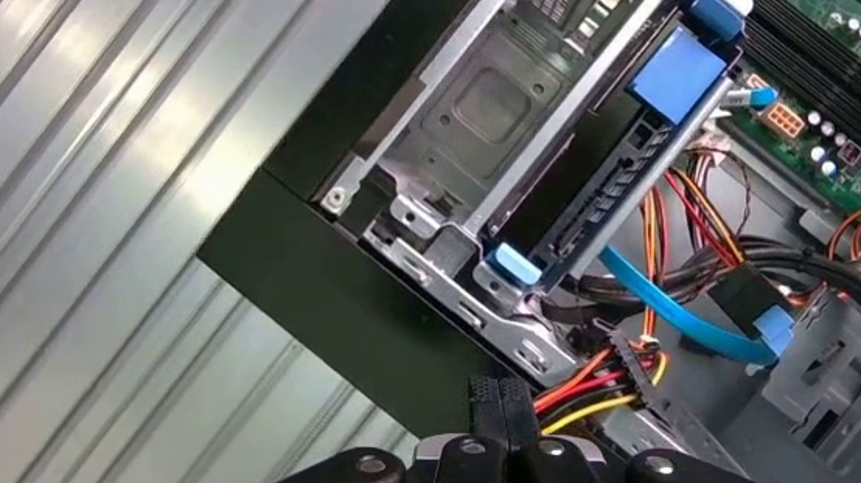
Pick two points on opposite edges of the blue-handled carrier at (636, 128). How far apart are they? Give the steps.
Actual size ≈ 10.6 cm
Endpoints: (527, 260), (735, 10)
Size in the image = sqrt((735 - 527)^2 + (260 - 10)^2) = 325 px
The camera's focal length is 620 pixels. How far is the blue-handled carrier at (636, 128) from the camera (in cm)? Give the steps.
Depth = focal length * actual size / size in the image = 620 * 10.6 / 325 = 20.2 cm
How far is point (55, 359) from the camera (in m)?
0.376
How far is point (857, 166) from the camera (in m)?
0.339
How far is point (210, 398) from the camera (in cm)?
37.3
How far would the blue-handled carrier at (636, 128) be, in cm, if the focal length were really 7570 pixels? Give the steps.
Depth = focal length * actual size / size in the image = 7570 * 10.6 / 325 = 246.9 cm
